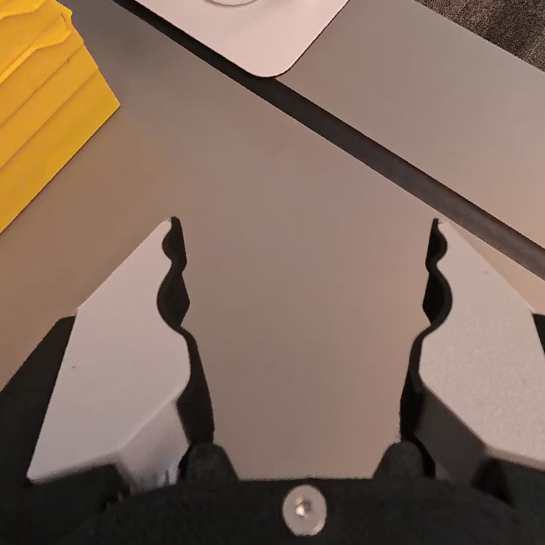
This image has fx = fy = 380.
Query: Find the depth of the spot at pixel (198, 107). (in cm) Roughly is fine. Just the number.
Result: 35
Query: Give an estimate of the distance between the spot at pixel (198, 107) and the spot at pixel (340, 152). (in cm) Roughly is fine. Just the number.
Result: 14
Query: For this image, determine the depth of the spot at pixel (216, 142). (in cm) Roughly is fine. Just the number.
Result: 35
